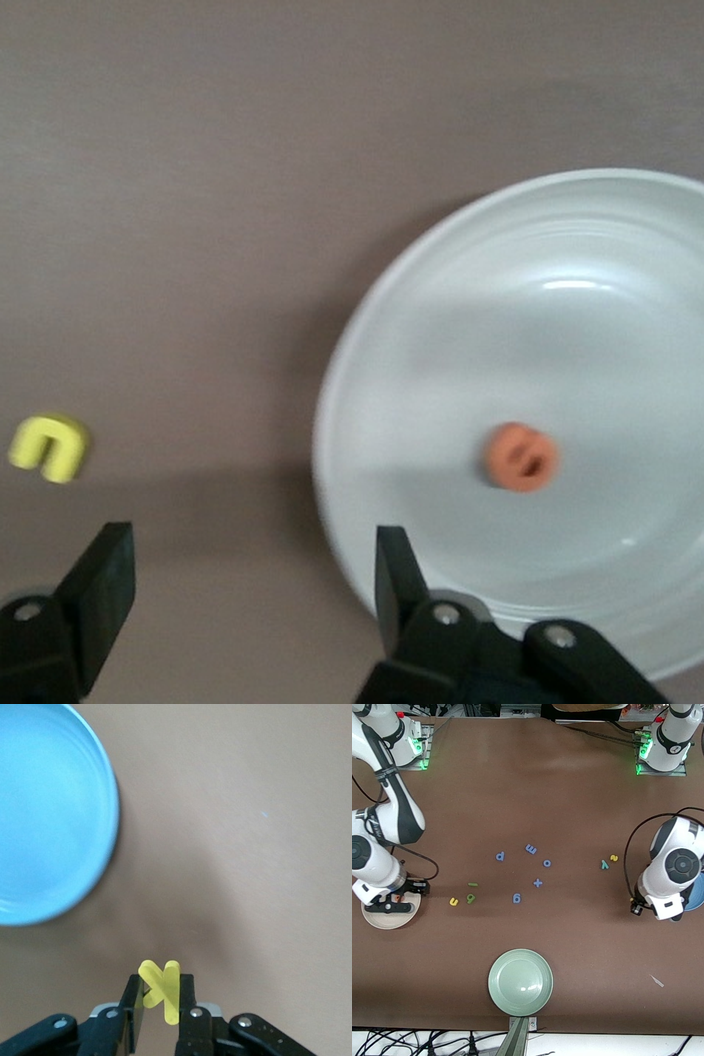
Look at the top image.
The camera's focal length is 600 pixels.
| lateral correction for the beige plate at <664, 240> | right |
| the beige plate at <664, 240> vertical alignment error from the tool axis, hand camera | 3.5 inches up |
| tool tip to the beige plate at <664, 240> along axis | 2.5 inches |
